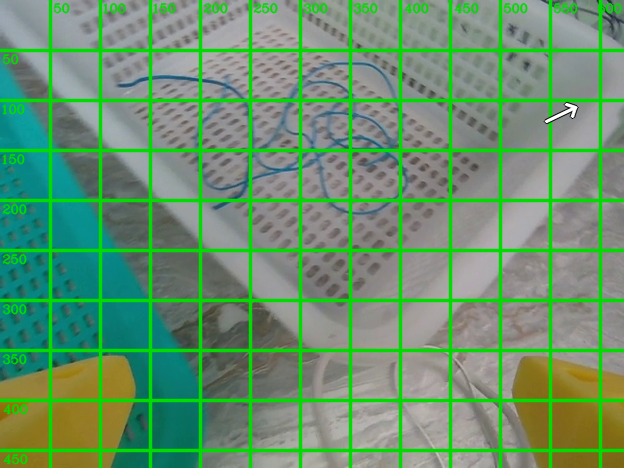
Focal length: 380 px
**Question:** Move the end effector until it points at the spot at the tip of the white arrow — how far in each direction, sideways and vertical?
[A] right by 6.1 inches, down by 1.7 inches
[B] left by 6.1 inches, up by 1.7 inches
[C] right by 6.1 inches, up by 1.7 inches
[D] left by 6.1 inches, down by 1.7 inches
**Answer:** C

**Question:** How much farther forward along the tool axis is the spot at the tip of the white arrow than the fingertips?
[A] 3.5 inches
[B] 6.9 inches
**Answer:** B

